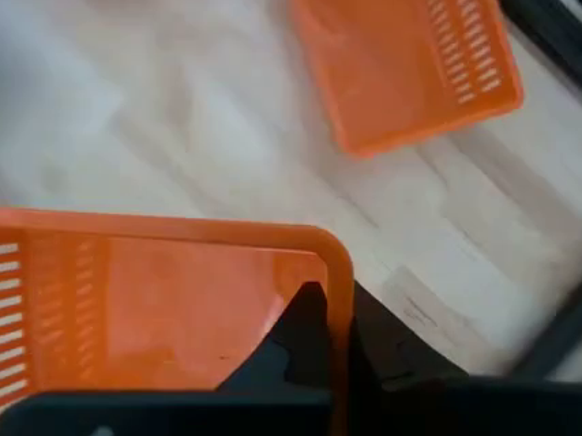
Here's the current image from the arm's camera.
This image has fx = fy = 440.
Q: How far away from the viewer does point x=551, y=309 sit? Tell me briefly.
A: Maybe 0.353 meters.
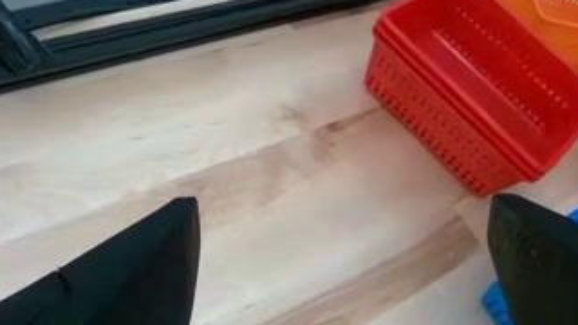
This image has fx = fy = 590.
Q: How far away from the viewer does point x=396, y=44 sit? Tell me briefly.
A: Maybe 0.401 meters.
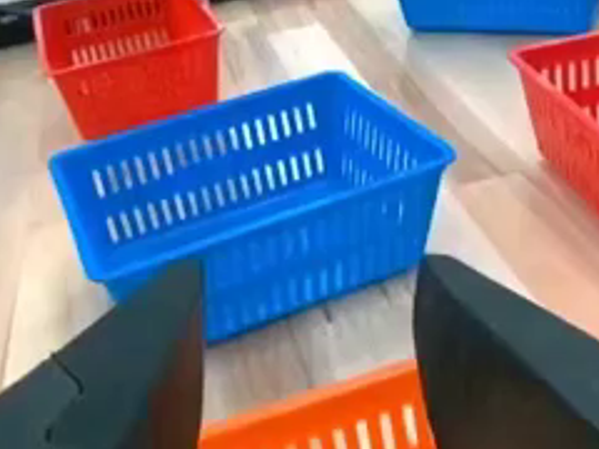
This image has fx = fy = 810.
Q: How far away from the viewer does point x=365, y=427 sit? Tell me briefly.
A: Maybe 0.218 meters.
